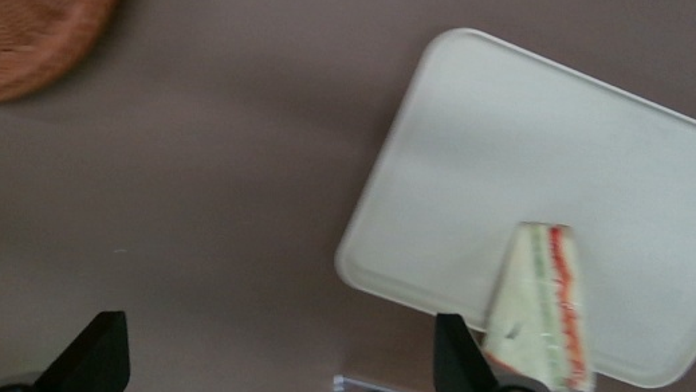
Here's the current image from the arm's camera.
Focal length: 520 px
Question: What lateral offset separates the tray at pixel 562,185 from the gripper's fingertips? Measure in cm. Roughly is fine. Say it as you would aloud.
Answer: Twenty-three centimetres right.

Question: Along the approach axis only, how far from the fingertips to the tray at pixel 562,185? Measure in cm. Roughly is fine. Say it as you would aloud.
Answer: Thirty-one centimetres.

